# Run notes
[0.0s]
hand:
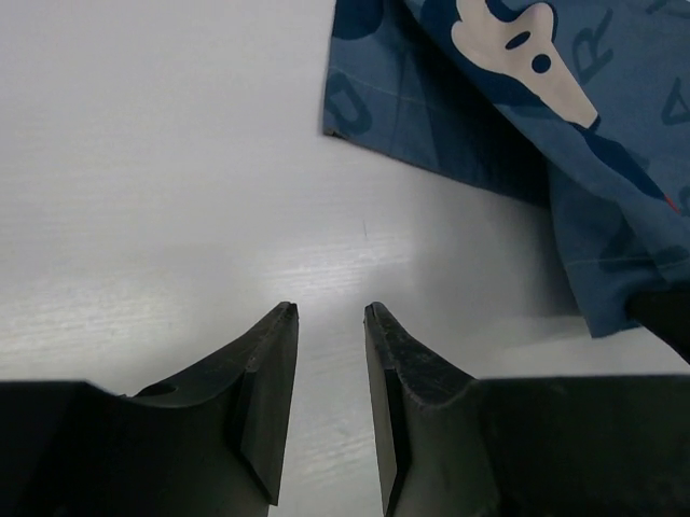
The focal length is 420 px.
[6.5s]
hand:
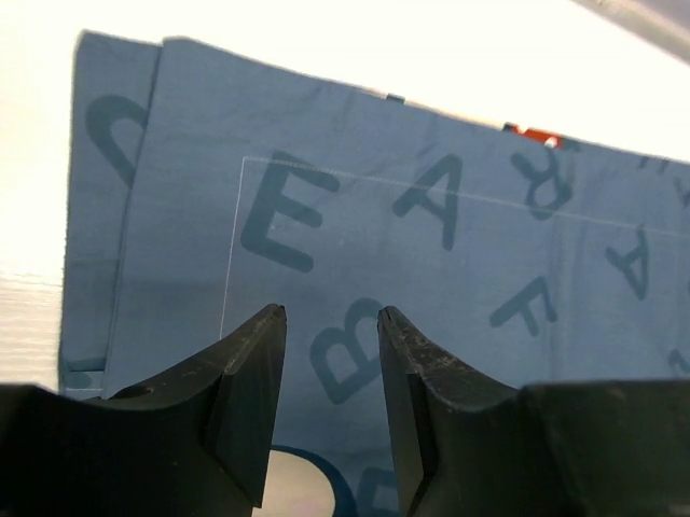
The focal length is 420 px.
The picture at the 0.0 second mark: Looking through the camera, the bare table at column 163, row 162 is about 9.6 inches away.
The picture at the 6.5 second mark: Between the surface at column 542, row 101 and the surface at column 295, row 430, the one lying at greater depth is the surface at column 542, row 101.
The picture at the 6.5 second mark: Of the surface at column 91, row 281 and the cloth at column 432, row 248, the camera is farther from the cloth at column 432, row 248.
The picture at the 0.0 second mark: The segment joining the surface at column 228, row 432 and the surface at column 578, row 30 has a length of 18.5 inches.
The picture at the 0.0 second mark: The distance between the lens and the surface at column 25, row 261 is 8.3 inches.
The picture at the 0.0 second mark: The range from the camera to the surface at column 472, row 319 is 11.9 inches.
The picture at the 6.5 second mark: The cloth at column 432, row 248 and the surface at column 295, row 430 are 5.3 inches apart.
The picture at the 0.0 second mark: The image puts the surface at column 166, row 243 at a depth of 9.3 inches.
